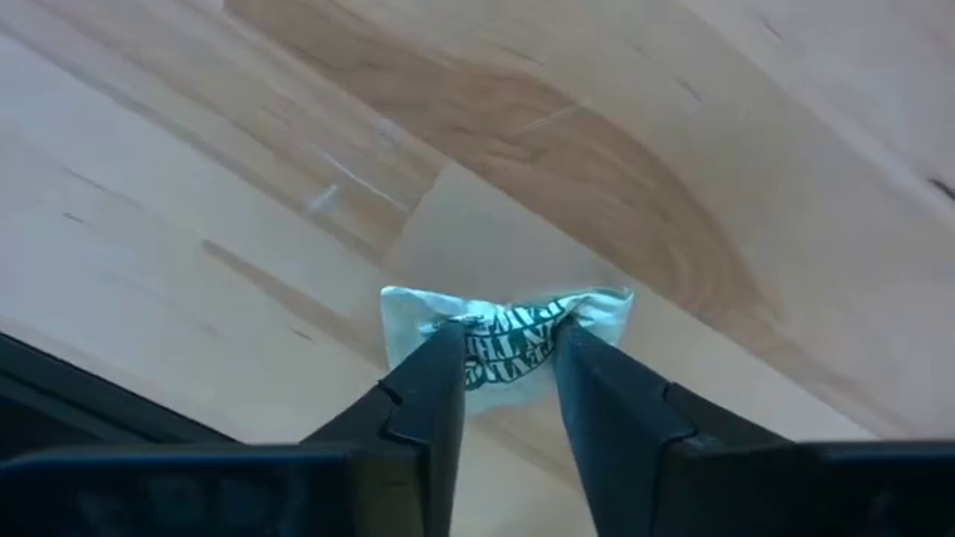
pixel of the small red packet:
Not in frame.
